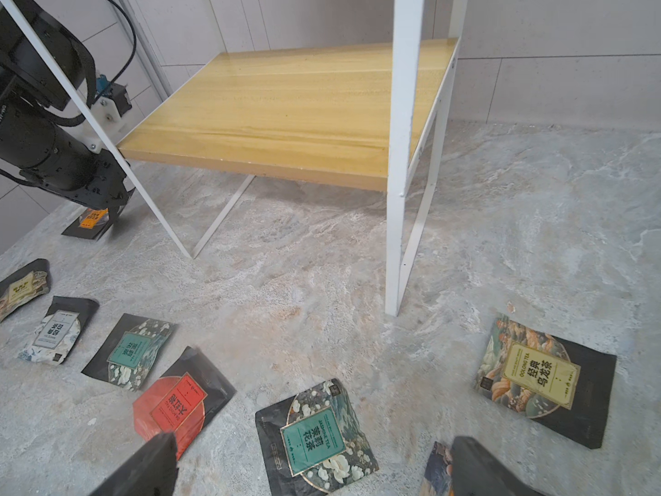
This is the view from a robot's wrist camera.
The oolong tea bag at <544, 377> lies at roughly 264 mm from the camera.
Of the point at <582, 124> and the point at <552, 392>, the lower depth value goes to the point at <552, 392>.
In this image, the point at <330, 229> is behind the point at <653, 472> by roughly 201 mm.
